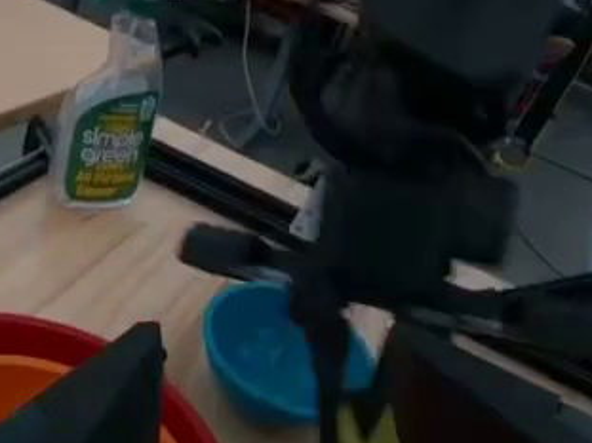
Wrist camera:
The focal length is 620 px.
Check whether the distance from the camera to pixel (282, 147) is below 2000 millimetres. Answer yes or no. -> no
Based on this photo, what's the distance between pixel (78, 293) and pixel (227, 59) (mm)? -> 3698 millimetres
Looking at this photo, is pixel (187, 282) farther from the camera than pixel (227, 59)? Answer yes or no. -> no
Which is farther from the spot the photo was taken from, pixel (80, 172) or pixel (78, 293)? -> pixel (80, 172)
